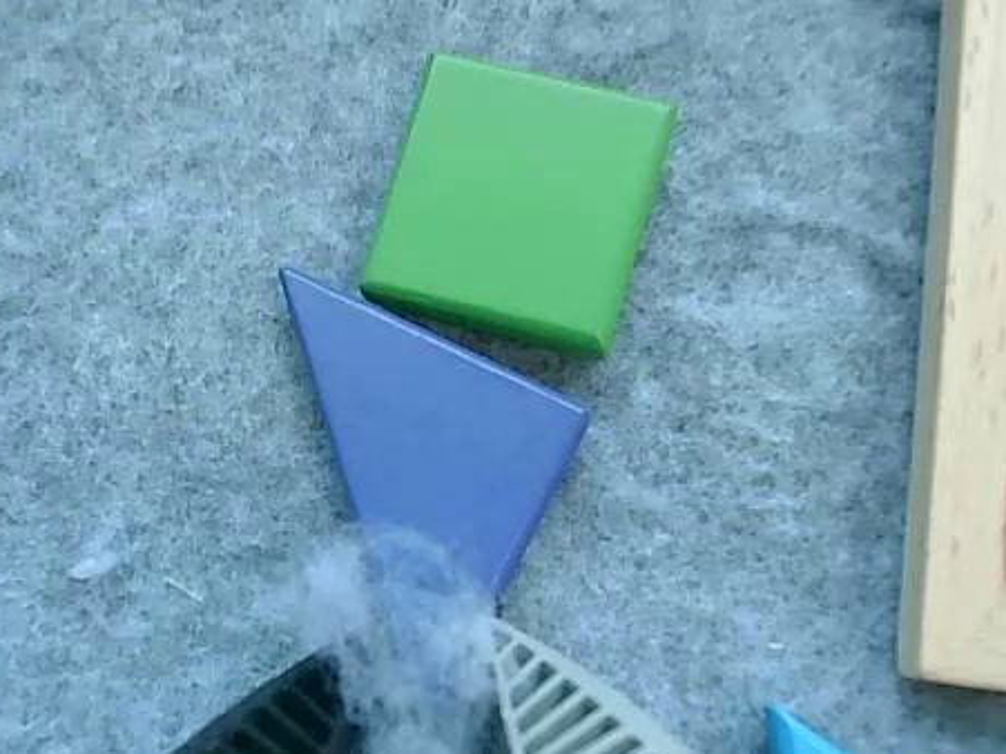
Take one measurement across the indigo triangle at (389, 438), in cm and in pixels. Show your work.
Physical size ≈ 2.6 cm
Edges: (352, 513), (440, 338)
Size in pixels = √((440 − 352)² + (513 − 338)²) = 196 px
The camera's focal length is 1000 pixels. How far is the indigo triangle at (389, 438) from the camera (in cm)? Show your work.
Depth = focal length × physical size ÷ size in pixels = 1000 × 2.6 ÷ 196 = 13.3 cm
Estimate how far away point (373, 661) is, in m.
0.117
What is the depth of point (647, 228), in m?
0.140
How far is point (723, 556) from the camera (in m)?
0.133
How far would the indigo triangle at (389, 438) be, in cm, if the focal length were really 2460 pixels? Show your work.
Depth = focal length × physical size ÷ size in pixels = 2460 × 2.6 ÷ 196 = 32.6 cm
